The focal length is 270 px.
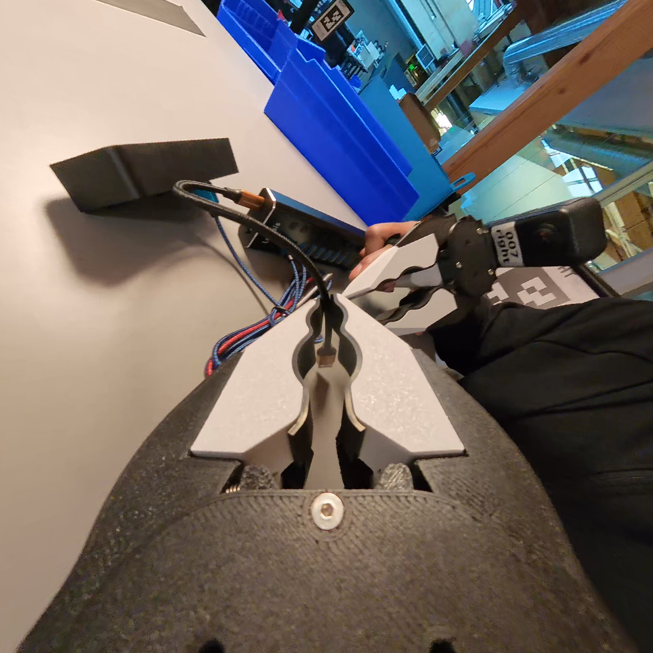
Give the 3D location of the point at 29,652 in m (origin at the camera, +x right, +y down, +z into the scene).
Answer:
(-0.042, 0.047, 0.039)

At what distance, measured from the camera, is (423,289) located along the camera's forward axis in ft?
0.851

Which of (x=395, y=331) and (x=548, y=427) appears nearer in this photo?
(x=395, y=331)

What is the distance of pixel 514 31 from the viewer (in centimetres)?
456.4

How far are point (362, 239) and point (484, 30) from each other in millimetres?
7054

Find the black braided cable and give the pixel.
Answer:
(282, 244)

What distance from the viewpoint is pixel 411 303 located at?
251 mm

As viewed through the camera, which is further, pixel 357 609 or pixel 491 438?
pixel 491 438

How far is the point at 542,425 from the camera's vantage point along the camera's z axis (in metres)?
0.285

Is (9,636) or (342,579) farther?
(9,636)

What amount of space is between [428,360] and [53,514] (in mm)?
143

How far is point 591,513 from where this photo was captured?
22.3 cm

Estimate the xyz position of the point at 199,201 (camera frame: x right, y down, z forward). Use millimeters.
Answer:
(-59, -58, 126)

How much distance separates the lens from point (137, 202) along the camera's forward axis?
0.188m

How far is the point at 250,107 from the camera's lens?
406 millimetres

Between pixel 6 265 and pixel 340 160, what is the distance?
1.462 ft

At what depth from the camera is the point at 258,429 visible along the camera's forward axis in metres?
0.070

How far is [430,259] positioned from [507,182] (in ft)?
15.259
